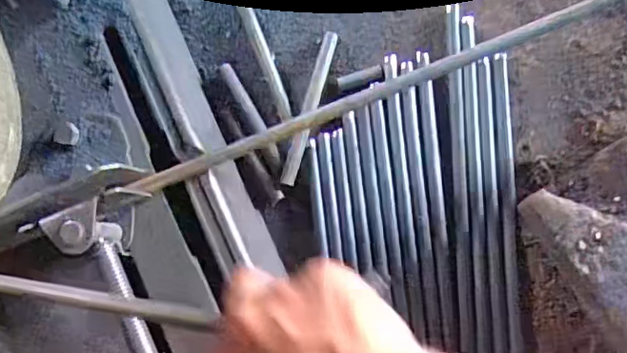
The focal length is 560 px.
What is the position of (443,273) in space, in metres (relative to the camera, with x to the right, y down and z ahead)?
(0.110, 0.082, 0.472)

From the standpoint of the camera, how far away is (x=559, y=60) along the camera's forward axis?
0.482m

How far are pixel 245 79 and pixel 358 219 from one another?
16.1cm

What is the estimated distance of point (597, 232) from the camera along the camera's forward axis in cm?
41.6

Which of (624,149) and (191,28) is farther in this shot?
(191,28)

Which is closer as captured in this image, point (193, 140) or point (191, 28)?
point (193, 140)

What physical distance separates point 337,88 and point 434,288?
0.190m

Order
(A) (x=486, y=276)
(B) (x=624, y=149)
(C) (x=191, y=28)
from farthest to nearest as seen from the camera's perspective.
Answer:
(C) (x=191, y=28) → (A) (x=486, y=276) → (B) (x=624, y=149)

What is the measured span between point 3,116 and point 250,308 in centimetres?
15.0

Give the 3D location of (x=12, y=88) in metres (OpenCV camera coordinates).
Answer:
(-0.154, -0.045, 0.286)

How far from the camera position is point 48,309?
1.455 feet

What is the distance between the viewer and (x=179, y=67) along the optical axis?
18.87 inches

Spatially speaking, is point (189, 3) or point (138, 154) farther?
point (189, 3)

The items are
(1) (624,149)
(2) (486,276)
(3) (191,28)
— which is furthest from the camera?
(3) (191,28)

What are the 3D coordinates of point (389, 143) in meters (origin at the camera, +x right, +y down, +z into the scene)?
(0.066, -0.028, 0.484)

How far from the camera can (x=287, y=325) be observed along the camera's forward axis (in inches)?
9.19

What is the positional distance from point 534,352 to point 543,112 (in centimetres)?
20.1

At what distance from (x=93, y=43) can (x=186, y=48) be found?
0.082m

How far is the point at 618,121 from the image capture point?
1.539 ft

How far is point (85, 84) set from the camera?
453 millimetres

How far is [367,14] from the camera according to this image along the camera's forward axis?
499 millimetres

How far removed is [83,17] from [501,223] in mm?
384

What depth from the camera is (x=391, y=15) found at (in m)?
0.498
